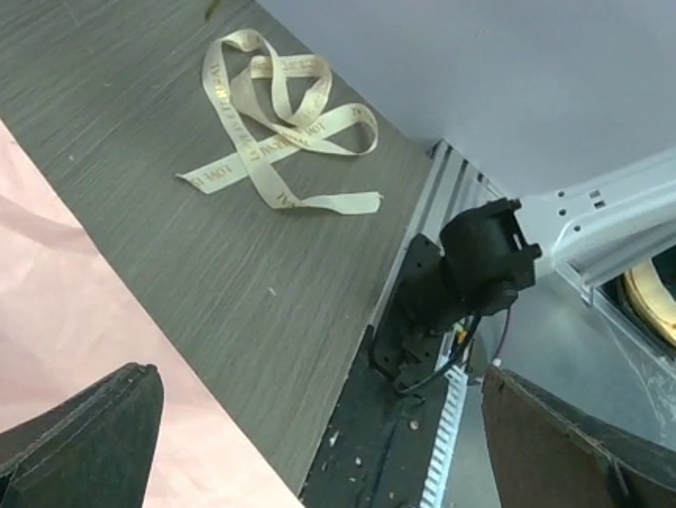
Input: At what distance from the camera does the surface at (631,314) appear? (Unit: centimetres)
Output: 92.0 centimetres.
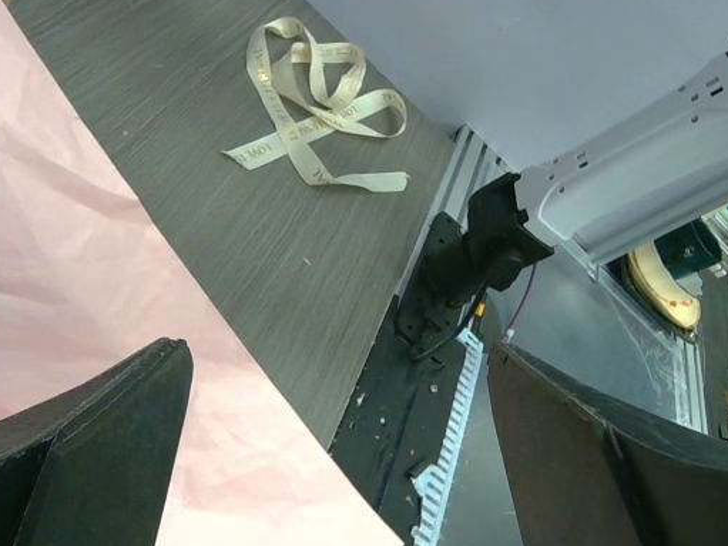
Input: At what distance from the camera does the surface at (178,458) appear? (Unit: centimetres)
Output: 36.8 centimetres.
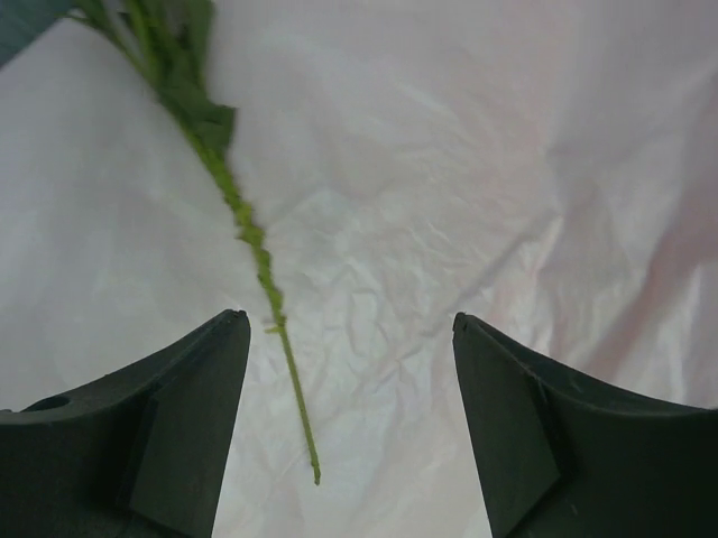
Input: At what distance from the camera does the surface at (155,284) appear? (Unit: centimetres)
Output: 24.5 centimetres.
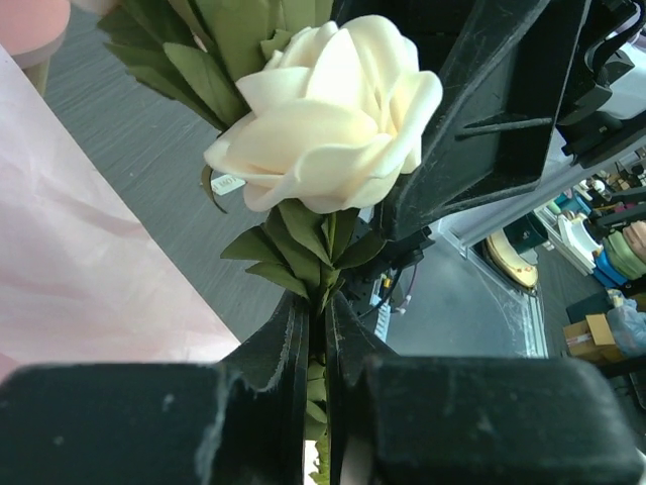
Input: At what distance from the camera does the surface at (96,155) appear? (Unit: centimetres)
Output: 46.1 centimetres.
